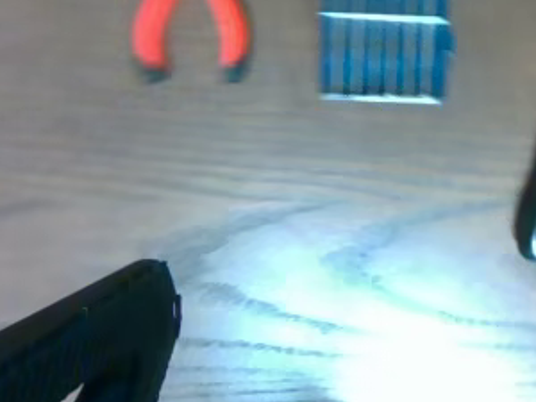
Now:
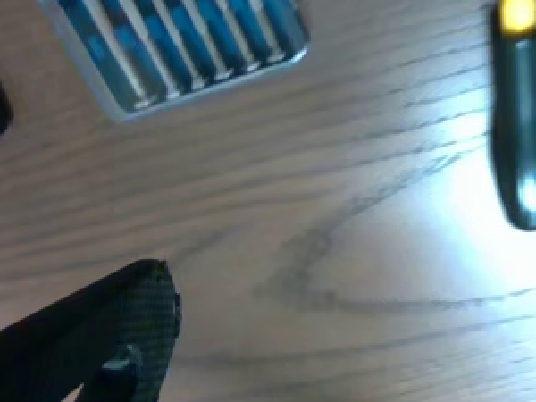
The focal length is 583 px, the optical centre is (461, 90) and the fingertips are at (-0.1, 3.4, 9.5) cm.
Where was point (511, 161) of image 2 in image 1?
[534, 210]
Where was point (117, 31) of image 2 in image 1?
[345, 48]
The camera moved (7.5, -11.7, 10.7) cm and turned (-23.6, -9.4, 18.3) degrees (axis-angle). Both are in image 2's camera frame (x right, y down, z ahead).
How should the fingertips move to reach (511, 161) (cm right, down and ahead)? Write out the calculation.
Same point in image 1: (534, 210)
Lens distortion: small
Corrected for the turn = (534, 210) rotated by (23.6, 9.4, -18.3) degrees = (632, -77)
Disparity in y = -77 - 161 = -238 px
Pixels from centre = -77 - 90 = -167 px
Depth = (focal length · move down - pixels from centre · move ahead) / disparity = (583 · (-11.7) - (-167) · 10.7) / (-238) = (-6821.1 - (-1786.9)) / (-238) = -5034.2 / (-238) = 21.2 cm
Right of the camera = (x - centre x) · depth / focal length = (511 - 461) · 21.2 / 583 = 1.8 cm
Down from the camera = (y - centre y) · depth / focal length = (161 - 90) · 21.2 / 583 = 2.6 cm
From the fingertips = (right, down, depth) - fingertips = (1.8, 2.6, 21.2) - (-0.1, 3.4, 9.5) = (1.9, -0.8, 11.7) cm
Would the fingertips close on that exact spot? no
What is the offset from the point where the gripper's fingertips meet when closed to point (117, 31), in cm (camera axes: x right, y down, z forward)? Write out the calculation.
Same point in image 1: (345, 48)
Lens distortion: small
Corrected for the turn = (345, 48) rotated by (23.6, 9.4, -18.3) degrees = (386, -179)
Disparity in x = 386 - 117 = 269 px
Pixels from centre = 386 - 461 = -75 px
Depth = (focal length · move right - pixels from centre · move ahead) / disparity = (583 · 7.5 - (-75) · 10.7) / 269 = (4372.5 - (-802.5)) / 269 = 5175 / 269 = 19.2 cm
Right of the camera ≈ -11.5 cm
Down from the camera ≈ -2.0 cm
From the fingertips = (right, down, depth) - fingertips = (-11.5, -2.0, 19.2) - (-0.1, 3.4, 9.5) = (-11.4, -5.4, 9.7) cm
Would the fingertips close on that exact spot? no
